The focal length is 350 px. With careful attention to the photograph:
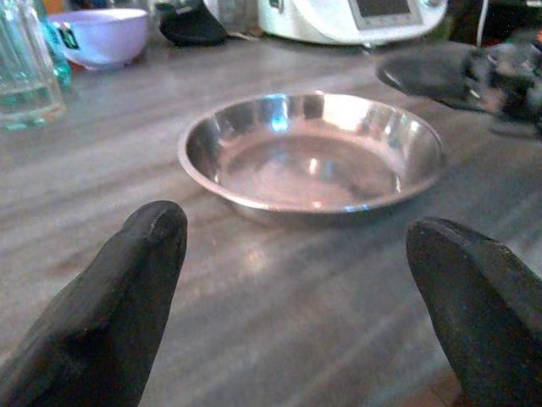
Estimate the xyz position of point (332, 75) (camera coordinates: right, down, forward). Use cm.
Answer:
(6.6, -14.9, 39.9)

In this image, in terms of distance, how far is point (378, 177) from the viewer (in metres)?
0.213

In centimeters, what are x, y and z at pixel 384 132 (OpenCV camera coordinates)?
(7.7, -4.9, 24.2)

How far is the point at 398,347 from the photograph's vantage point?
124mm

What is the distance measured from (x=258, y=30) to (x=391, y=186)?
51.3 cm

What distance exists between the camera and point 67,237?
177mm

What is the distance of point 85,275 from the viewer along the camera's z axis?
6.4cm

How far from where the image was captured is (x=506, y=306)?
0.200ft

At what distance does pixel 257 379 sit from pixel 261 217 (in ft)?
0.260

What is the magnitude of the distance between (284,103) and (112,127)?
0.149 m

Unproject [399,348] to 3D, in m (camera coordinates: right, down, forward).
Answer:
(0.045, 0.053, 0.123)

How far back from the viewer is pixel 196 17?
55.2 cm

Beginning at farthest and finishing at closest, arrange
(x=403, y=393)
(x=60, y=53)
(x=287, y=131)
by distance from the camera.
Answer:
1. (x=60, y=53)
2. (x=287, y=131)
3. (x=403, y=393)

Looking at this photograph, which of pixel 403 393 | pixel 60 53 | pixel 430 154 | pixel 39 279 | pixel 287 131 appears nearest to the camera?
pixel 403 393

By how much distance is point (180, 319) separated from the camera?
0.440 feet

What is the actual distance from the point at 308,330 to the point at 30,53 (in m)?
0.329

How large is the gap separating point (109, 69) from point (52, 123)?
0.161m

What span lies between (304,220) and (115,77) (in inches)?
13.74

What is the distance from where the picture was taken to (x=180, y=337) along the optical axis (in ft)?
0.420

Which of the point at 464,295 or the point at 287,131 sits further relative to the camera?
the point at 287,131

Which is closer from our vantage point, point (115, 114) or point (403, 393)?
point (403, 393)

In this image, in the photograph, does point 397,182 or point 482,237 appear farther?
point 397,182

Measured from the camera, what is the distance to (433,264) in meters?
0.088
